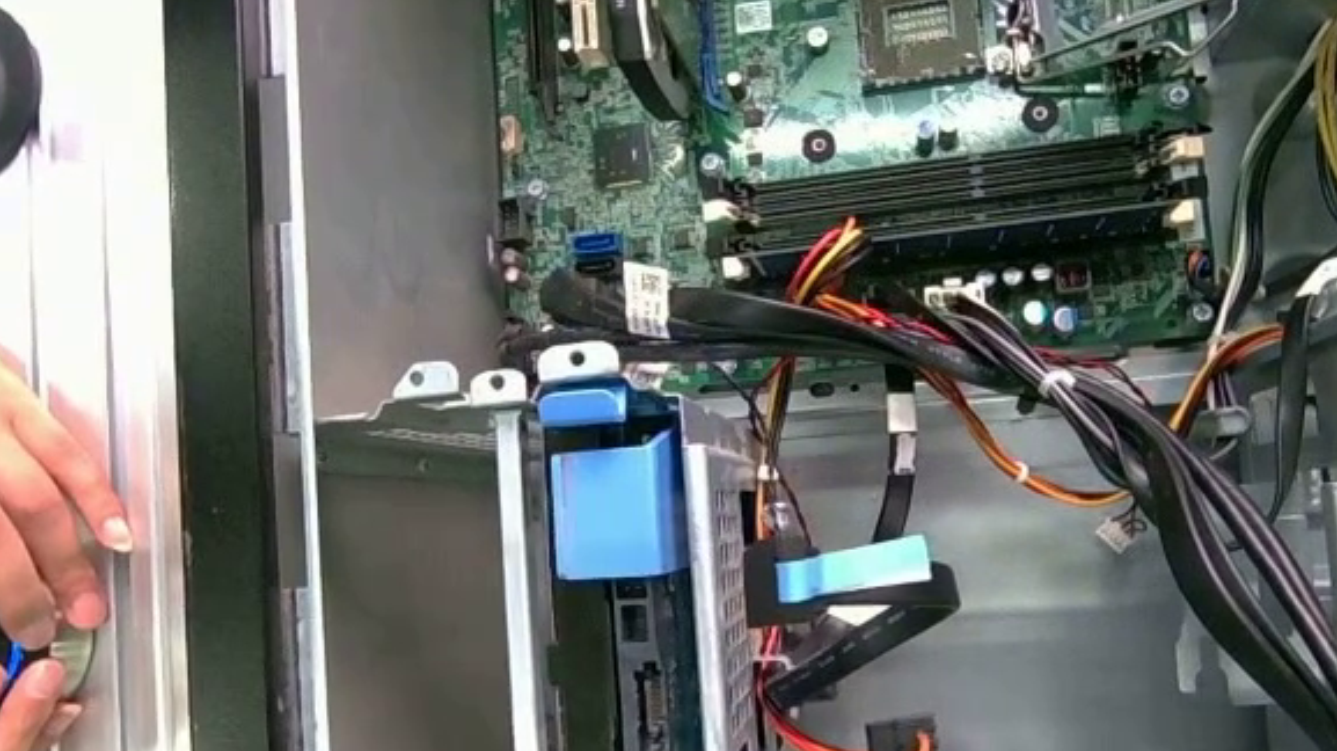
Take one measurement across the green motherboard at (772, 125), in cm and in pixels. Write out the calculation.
Physical size ≈ 24.2 cm
Opposite edges: (501, 125), (1201, 125)
Size in pixels = 1201 − 501 = 700 px
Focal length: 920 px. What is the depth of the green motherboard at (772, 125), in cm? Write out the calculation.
Distance = focal length × physical size / size in pixels = 920 × 24.2 / 700 = 31.8 cm
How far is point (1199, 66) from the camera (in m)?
0.304
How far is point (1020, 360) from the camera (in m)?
0.246
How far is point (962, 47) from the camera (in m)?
0.313
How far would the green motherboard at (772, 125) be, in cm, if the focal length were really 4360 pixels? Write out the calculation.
Distance = focal length × physical size / size in pixels = 4360 × 24.2 / 700 = 150.7 cm
